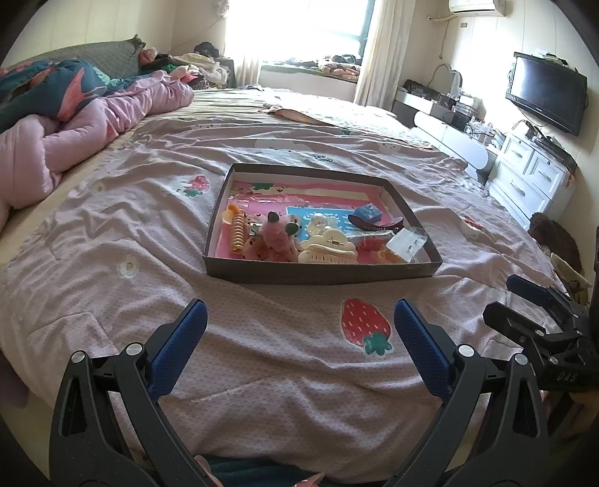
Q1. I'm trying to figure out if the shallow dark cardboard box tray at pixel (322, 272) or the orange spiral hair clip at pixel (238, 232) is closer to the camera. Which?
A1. The closer one is the shallow dark cardboard box tray.

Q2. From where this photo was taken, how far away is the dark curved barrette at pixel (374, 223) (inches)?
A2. I'd estimate 13.8 inches.

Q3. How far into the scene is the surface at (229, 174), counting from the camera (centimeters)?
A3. The depth is 36.5 centimeters.

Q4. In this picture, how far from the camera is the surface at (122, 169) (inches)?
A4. It's about 15.4 inches away.

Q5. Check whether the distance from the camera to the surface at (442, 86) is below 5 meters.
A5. yes

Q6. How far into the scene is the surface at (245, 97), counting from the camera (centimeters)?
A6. The depth is 119.7 centimeters.

